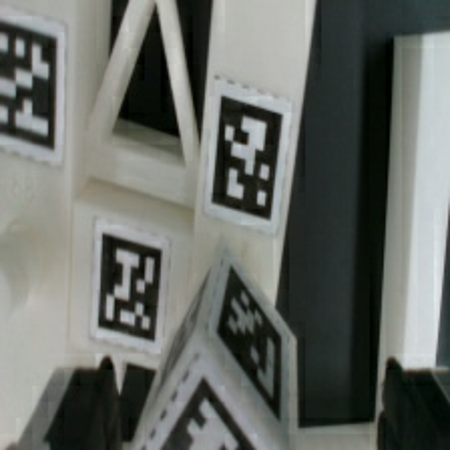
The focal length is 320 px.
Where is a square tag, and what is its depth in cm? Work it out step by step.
Position in the image: (129, 266)
Opposite edges: (94, 284), (168, 288)
Apparent span = sqrt((168 - 94)^2 + (288 - 284)^2) = 74 px
Actual span: about 2.5 cm
Distance = focal length * actual span / apparent span = 320 * 2.5 / 74 = 10.8 cm
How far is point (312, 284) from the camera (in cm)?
21.8
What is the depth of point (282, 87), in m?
0.101
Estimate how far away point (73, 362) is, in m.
0.114
